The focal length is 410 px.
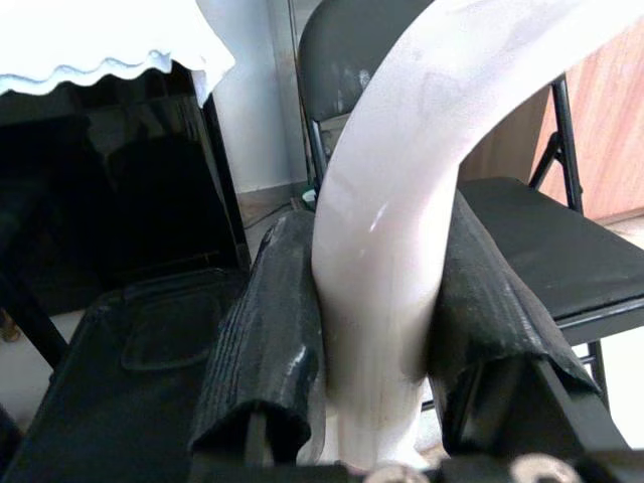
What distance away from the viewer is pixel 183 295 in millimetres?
781

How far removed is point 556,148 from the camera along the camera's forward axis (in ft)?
2.324

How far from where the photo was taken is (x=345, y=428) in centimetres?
8.0

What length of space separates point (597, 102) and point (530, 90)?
3.534 ft

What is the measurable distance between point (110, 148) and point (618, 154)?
120.2cm

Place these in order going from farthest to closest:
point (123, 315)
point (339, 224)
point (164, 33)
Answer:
point (123, 315) > point (164, 33) > point (339, 224)

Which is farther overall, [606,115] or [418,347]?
[606,115]

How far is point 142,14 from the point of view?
50.4cm

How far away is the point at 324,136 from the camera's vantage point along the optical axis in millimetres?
602

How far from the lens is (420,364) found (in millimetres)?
72

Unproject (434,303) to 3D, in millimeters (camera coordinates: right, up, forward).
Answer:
(18, -11, 65)

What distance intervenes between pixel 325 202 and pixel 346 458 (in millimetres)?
57

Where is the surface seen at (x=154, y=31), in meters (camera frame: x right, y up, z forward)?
(-0.216, 0.261, 0.514)

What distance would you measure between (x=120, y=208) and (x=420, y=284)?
3.055ft

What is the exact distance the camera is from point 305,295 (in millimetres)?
61

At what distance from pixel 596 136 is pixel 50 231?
1.251 meters

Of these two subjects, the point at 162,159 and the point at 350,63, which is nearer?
the point at 350,63

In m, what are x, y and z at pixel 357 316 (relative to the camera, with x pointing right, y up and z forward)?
(0.005, -0.013, 0.064)

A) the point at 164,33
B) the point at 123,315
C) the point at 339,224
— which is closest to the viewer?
the point at 339,224

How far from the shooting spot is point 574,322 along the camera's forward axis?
46.1 cm

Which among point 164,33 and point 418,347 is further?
point 164,33

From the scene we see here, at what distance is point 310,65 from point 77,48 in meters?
0.293

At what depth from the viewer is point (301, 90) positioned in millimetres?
566
